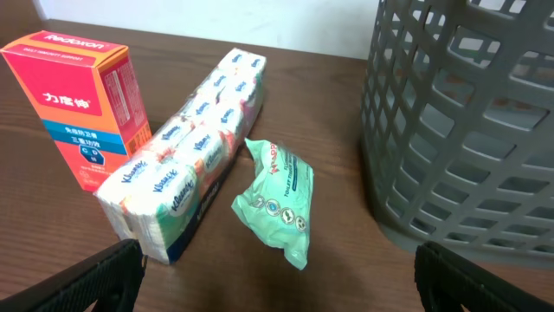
To get the long tissue pack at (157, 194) more centred, should the arm rotate the camera a bit right?
A) no
B) yes
A

Where would you grab the long tissue pack, its right or left side, to pull it out toward the nearest side edge of the image?
A) right
B) left
B

Which image half, left or right, should the arm drop a lid in so it shares a side with the orange box at (74, 73)?
A) left
B) right
A

